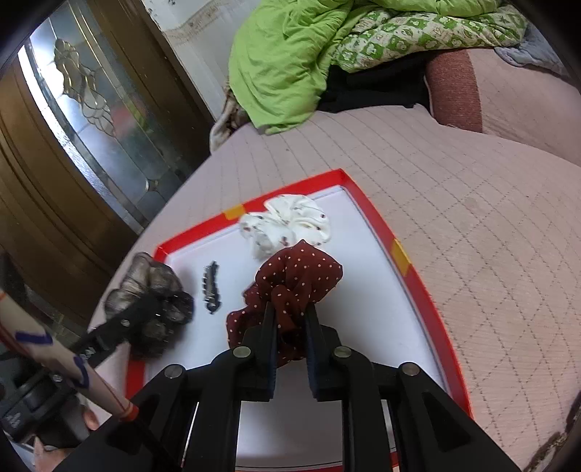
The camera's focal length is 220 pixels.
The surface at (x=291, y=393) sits 133 millimetres from the camera.
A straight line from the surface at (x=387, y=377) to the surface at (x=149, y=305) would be 168 millimetres long.
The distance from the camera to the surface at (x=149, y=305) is 149 millimetres.
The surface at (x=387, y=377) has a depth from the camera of 63 millimetres.
